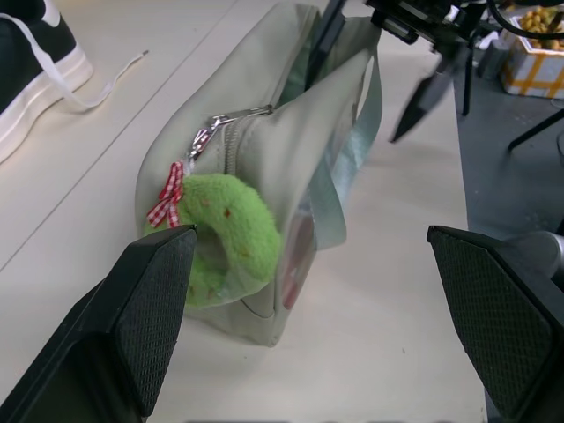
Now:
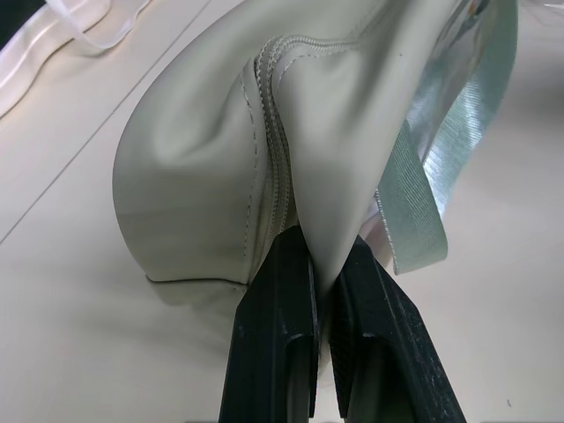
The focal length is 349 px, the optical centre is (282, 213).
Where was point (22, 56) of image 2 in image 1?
[20, 114]
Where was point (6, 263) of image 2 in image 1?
[13, 278]
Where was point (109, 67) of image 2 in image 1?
[94, 121]
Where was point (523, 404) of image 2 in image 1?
[412, 350]
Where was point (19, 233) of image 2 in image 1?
[23, 254]
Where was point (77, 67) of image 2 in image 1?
[65, 121]
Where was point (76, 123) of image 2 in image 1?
[67, 167]
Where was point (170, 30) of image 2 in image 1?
[144, 91]
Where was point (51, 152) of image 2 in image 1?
[47, 190]
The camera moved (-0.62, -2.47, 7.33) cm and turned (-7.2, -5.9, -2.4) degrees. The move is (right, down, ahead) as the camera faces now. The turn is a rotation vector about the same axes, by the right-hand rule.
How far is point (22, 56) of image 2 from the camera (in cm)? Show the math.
Match in image 1: (20, 114)
Lens distortion: too large to triangulate
Estimated depth ≈ 30.3 cm
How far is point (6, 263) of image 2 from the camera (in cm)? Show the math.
Match in image 1: (13, 278)
Lens distortion: too large to triangulate
Estimated depth ≈ 22.2 cm
